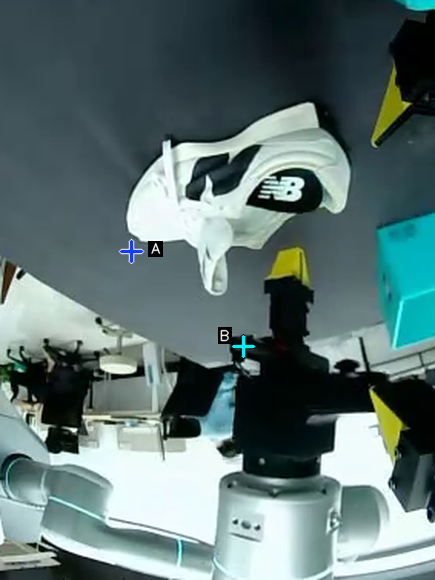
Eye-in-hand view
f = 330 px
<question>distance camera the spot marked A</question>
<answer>Approximately 549 mm</answer>
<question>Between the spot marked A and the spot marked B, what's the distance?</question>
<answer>Approximately 385 mm</answer>
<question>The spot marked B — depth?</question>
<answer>Approximately 219 mm</answer>
